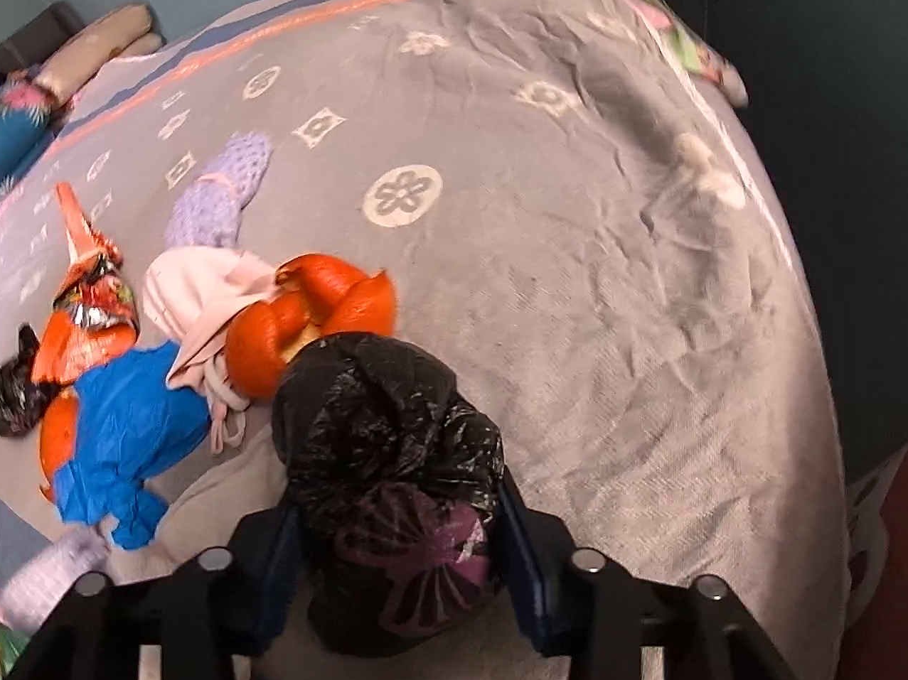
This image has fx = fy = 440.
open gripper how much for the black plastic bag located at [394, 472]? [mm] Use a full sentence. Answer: The black plastic bag located at [394, 472] is approximately 51 millimetres in width.
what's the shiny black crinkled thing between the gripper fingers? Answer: A black plastic bag
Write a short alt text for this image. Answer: A gripper at a crinkled black bundle on a patterned grey bedsheet, with orange peel and colorful fabric items nearby.
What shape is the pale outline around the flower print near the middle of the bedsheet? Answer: It's roughly circular.
